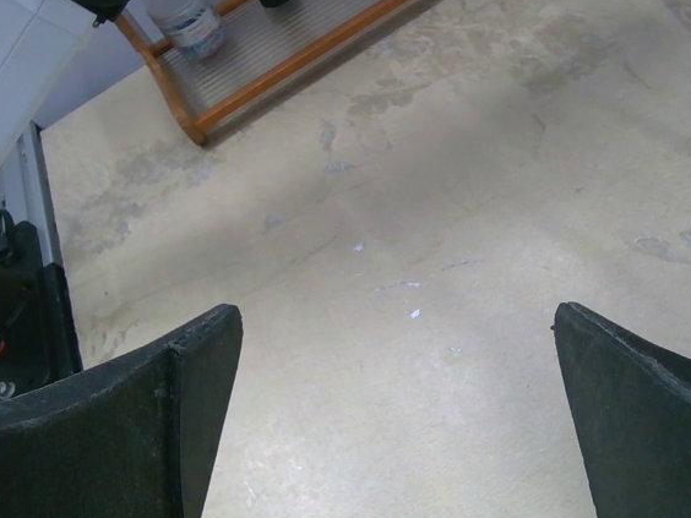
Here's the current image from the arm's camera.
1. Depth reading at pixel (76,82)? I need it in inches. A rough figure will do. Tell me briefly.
26 in from the camera.
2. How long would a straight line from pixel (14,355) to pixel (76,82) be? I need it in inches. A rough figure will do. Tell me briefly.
Around 14 in.
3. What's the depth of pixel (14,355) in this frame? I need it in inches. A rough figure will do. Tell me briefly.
Its depth is about 17 in.
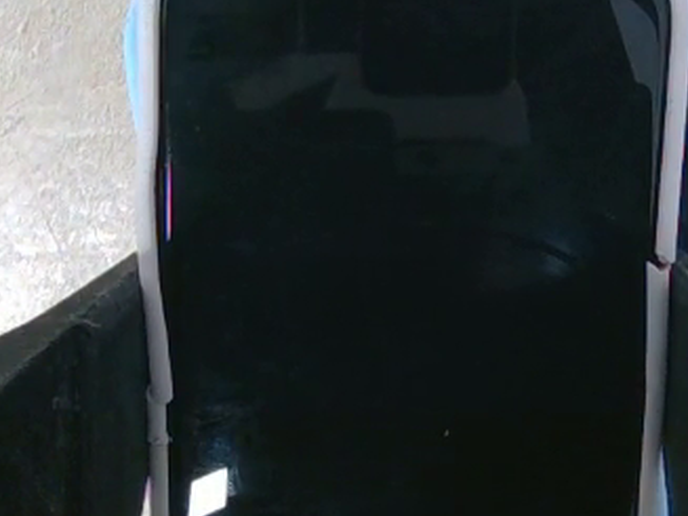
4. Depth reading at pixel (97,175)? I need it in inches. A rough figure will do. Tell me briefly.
7 in from the camera.
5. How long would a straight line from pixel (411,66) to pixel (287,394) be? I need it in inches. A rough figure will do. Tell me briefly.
Around 2 in.
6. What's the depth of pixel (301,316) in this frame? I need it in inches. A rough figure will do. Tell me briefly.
Its depth is about 5 in.
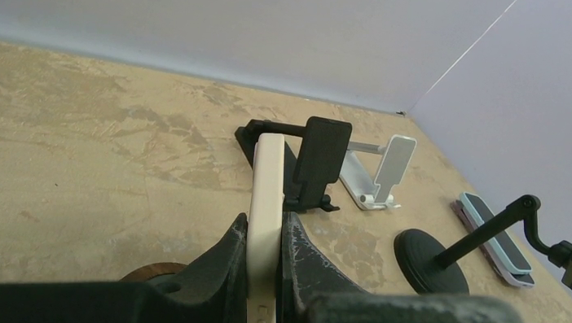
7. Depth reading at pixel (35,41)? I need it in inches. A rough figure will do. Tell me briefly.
14 in from the camera.
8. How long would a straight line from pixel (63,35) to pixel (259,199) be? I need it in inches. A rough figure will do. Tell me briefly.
Around 14 in.
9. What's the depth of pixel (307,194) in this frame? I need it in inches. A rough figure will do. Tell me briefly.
Its depth is about 14 in.
